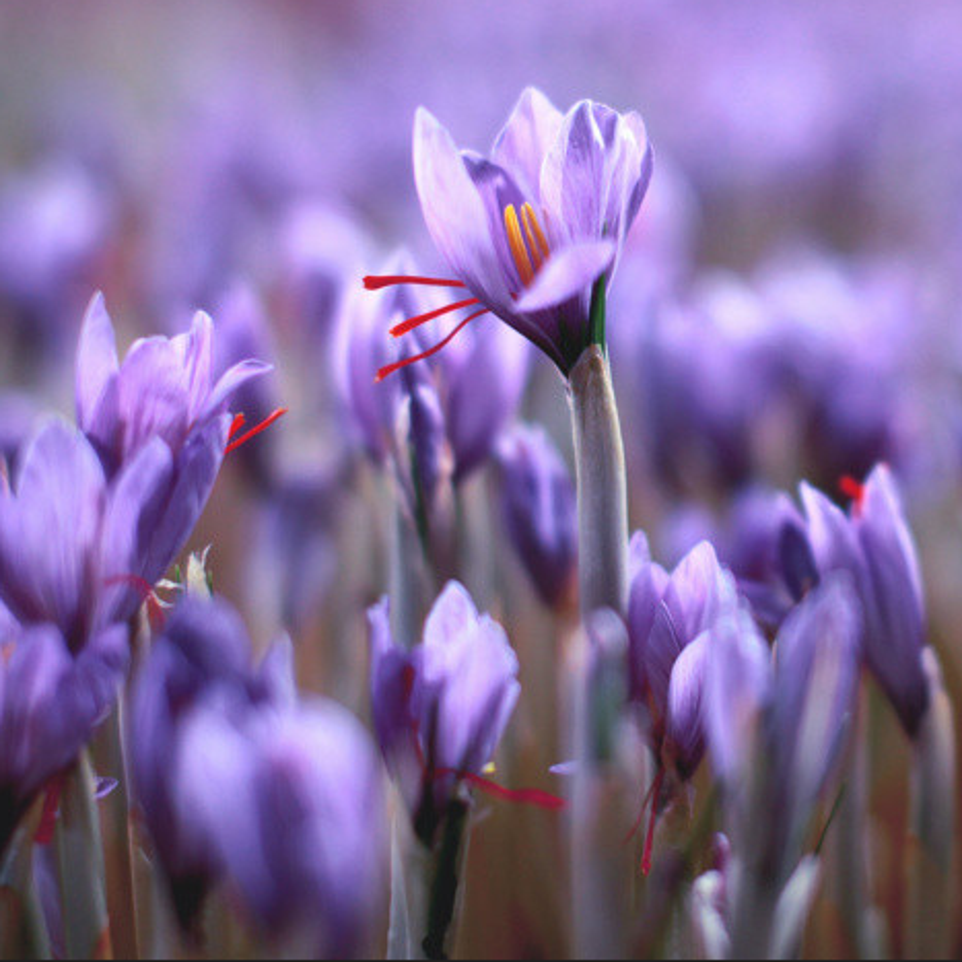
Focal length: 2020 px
The distance from the camera to pixel 281,825 comes out to 261 mm.
The flower stem at 600,485 sits 303 mm from the camera.
As far as I can tell, the purple flower with red stigma at 530,221 is 305 mm from the camera.
Of pixel 283,787 and the drooping red thread at 509,794, nearest the camera position is pixel 283,787.
Of the two, the out-of-focus purple blossom at 157,734 and the red stigma at 429,351, the one nearest the camera is the out-of-focus purple blossom.
The purple flower with red stigma at 530,221 and the drooping red thread at 509,794 are 88 mm apart.
Between pixel 242,802 and pixel 108,431, the greater distance from the camera belongs to pixel 108,431.
